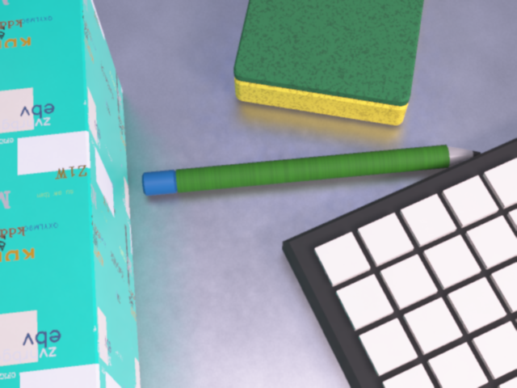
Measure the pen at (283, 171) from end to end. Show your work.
True size ~ 14.2 cm
Edge pixels: (142, 184), (480, 153)
Size in the image = sqrt((480 - 142)**2 + (184 - 153)**2) = 339 px
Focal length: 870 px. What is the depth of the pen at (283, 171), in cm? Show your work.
Distance from the camera = focal length * true size / size in the image = 870 * 14.2 / 339 = 36.4 cm
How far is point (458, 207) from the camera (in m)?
0.346
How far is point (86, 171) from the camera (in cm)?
27.5
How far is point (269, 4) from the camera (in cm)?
37.5
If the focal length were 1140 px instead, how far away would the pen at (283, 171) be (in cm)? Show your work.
Distance from the camera = focal length * true size / size in the image = 1140 * 14.2 / 339 = 47.8 cm
